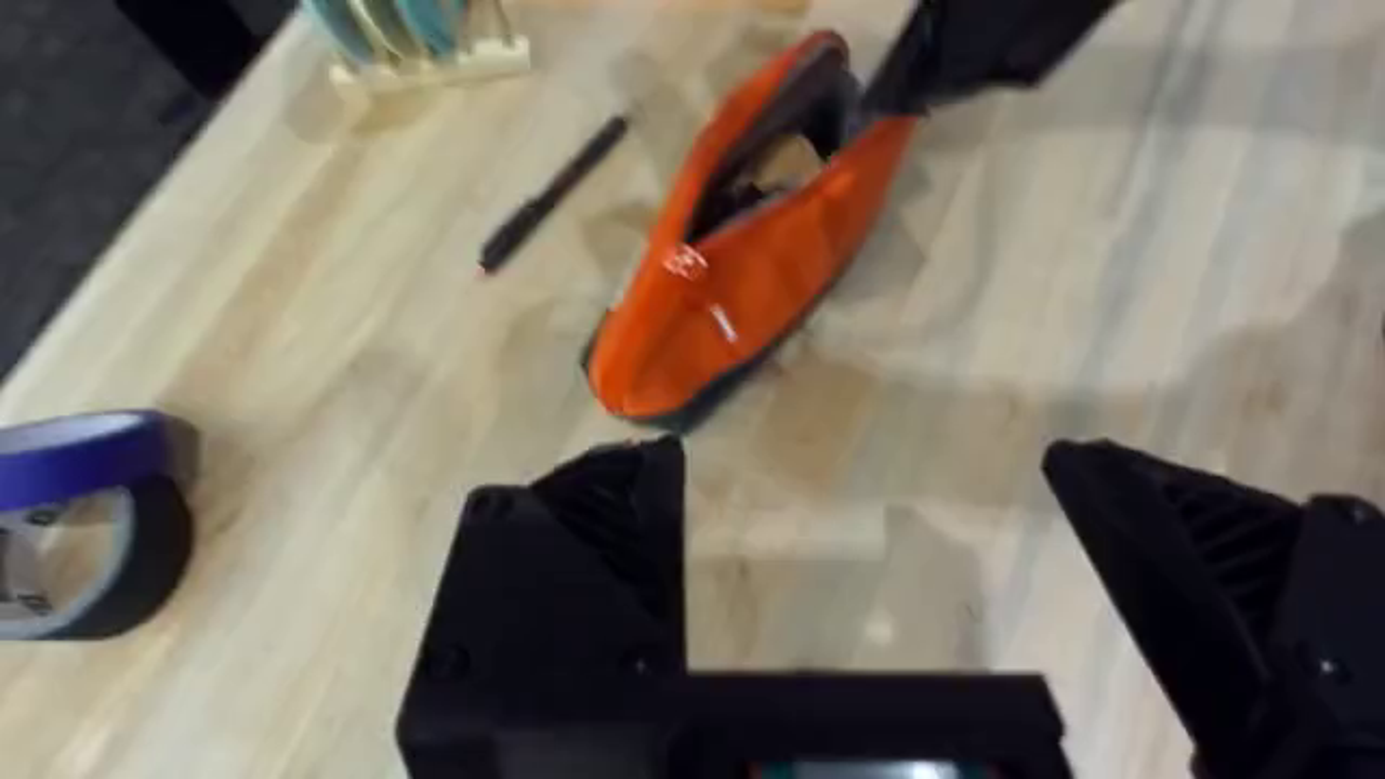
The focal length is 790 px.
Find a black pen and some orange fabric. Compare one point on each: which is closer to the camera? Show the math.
Black pen: pixel (522, 223), depth ≈ 46.8 cm
Orange fabric: pixel (704, 314), depth ≈ 36.9 cm
Depths: 36.9 < 46.8
Closer to the camera: orange fabric
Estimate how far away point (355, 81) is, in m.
0.500
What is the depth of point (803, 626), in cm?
40.0
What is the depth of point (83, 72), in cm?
160.5
